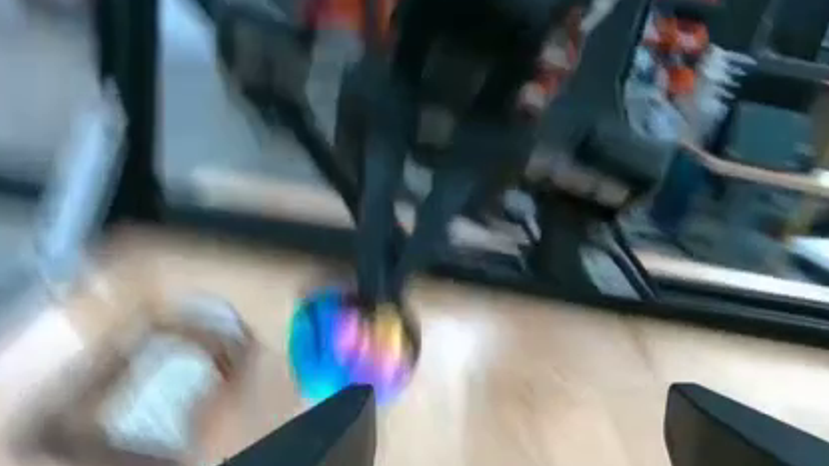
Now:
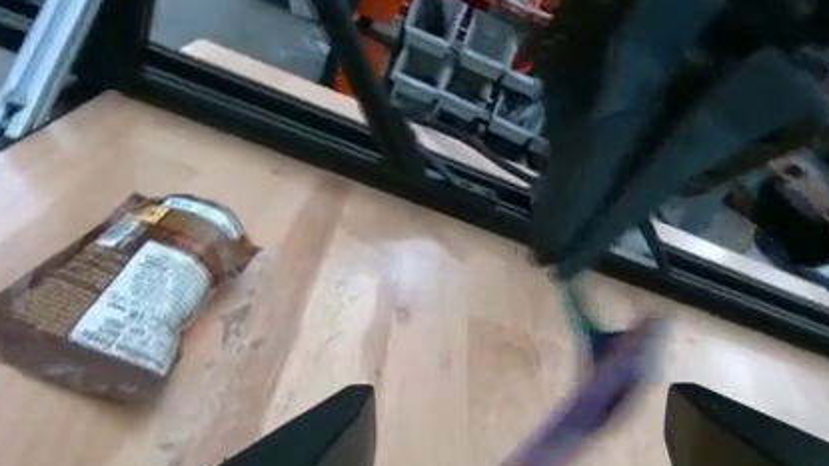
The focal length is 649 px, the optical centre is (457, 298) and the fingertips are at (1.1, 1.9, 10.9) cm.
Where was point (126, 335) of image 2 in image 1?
[154, 432]
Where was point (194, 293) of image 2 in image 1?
[209, 391]
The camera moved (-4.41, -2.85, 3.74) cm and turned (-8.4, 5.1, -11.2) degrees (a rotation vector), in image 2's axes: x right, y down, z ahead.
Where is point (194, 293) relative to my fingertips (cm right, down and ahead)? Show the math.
Same point in image 1: (209, 391)
Lens distortion: small
Without the rotation = (209, 391) rotated by (8.4, -5.1, 11.2) degrees = (137, 240)
Disparity in x = 137 - 194 = -57 px
Pixels from centre = 137 - 457 = -320 px
Depth = (focal length * move right - pixels from centre * move ahead) / disparity = (649 * (-4.41) - (-320) * 3.74) / (-57) = (-2862.09 - (-1196.8)) / (-57) = -1665.29 / (-57) = 29.2 cm
Right of the camera = (x - centre x) * depth / focal length = (194 - 457) * 29.2 / 649 = -11.8 cm
Down from the camera = (y - centre y) * depth / focal length = (293 - 298) * 29.2 / 649 = -0.2 cm
From the fingertips = (right, down, depth) - fingertips = (-11.8, -0.2, 29.2) - (1.1, 1.9, 10.9) = (-12.9, -2.1, 18.3) cm
Is that point where the fingertips would close? no
